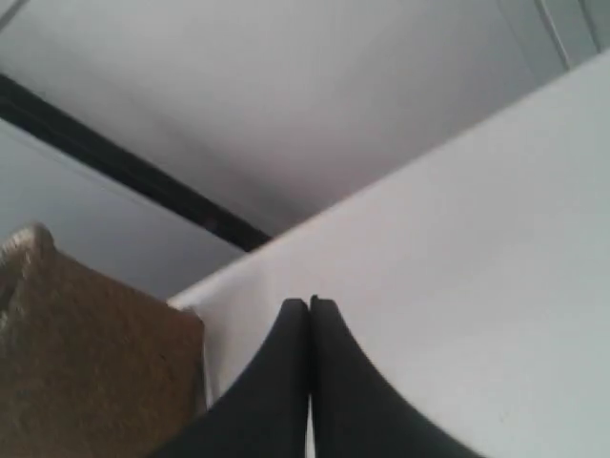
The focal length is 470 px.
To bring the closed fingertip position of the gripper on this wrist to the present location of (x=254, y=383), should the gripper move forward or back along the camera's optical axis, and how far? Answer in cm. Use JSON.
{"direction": "back", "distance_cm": 4.1}

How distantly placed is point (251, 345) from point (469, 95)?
0.669 meters

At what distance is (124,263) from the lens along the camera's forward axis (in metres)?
1.305

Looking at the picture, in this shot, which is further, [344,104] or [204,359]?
[344,104]

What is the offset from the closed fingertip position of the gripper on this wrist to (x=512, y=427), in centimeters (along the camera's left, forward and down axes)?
(-15.2, 23.0, 13.0)

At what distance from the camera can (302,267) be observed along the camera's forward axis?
0.578 metres

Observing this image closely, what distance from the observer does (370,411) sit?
0.070m

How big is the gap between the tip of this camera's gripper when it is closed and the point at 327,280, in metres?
0.427

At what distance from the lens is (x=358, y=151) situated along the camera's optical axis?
107.4 centimetres

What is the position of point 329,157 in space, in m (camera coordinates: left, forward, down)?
(-0.060, 1.094, -0.117)

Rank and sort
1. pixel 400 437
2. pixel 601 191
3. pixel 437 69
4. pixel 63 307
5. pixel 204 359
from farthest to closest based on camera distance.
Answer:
pixel 437 69, pixel 204 359, pixel 63 307, pixel 601 191, pixel 400 437

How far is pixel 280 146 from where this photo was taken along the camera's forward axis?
1.068 m

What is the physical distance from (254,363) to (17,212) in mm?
1247

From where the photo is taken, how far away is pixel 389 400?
0.074 meters

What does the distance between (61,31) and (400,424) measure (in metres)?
0.980

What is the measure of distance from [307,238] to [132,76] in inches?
22.06

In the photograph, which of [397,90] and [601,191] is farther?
[397,90]

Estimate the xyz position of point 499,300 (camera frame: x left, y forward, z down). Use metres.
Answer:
(-0.168, 0.405, 0.079)

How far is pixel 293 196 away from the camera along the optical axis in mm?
1217

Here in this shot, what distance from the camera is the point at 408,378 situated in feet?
1.377

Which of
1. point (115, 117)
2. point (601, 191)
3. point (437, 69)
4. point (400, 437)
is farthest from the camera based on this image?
point (115, 117)

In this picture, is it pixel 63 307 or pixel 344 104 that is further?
pixel 344 104

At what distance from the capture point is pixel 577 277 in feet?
1.231

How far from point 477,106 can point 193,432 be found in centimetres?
99.6

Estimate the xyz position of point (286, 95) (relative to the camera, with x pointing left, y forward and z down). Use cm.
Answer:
(3.5, 95.2, -22.7)

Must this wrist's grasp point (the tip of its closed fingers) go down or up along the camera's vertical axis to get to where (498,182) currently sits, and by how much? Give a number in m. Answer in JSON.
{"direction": "up", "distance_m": 0.057}

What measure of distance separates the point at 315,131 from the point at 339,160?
110mm
